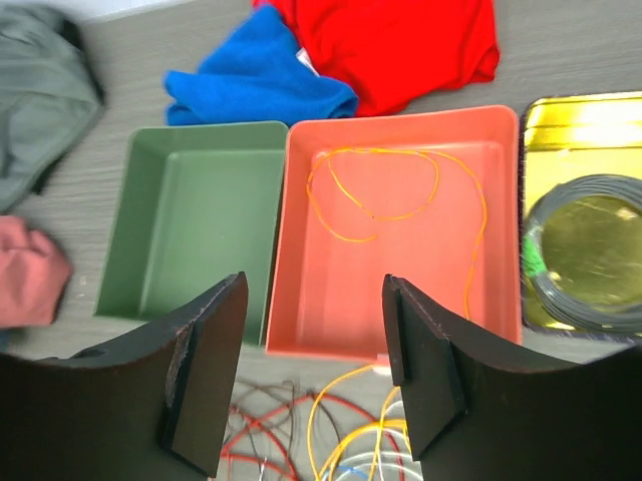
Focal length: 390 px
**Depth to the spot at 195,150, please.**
Approximately 443 mm.

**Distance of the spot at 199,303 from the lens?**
About 112 mm.

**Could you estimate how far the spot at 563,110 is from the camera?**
295 mm or so.

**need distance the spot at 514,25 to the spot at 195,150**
Looks like 345 mm.

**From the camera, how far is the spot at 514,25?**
About 357 mm from the camera.

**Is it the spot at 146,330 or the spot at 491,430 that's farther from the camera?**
The spot at 146,330 is deeper.

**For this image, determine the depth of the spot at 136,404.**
The depth is 63 mm.

